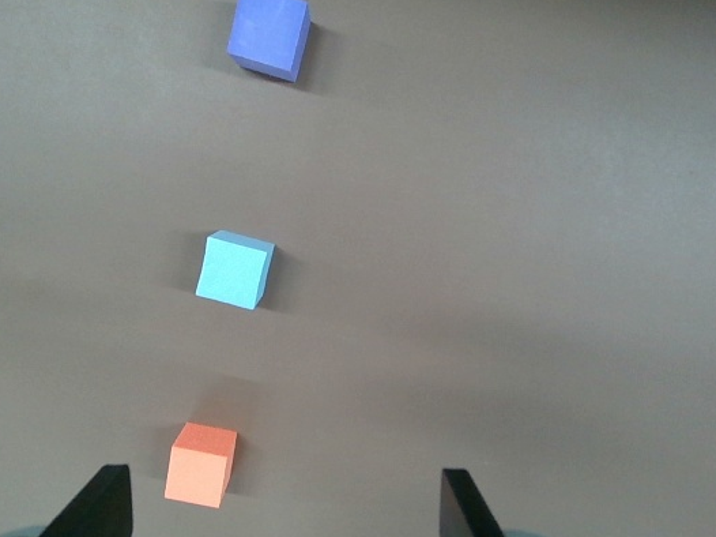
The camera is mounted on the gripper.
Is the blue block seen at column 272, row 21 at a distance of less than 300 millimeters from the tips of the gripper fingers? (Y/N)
N

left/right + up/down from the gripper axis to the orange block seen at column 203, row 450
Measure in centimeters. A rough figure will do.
Go 12 centimeters to the left and 16 centimeters down.

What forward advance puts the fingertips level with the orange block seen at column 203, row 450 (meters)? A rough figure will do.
Close to 0.39 meters.

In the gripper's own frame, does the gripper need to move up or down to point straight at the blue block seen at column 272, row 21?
In the gripper frame, the vertical direction toward the blue block seen at column 272, row 21 is up.

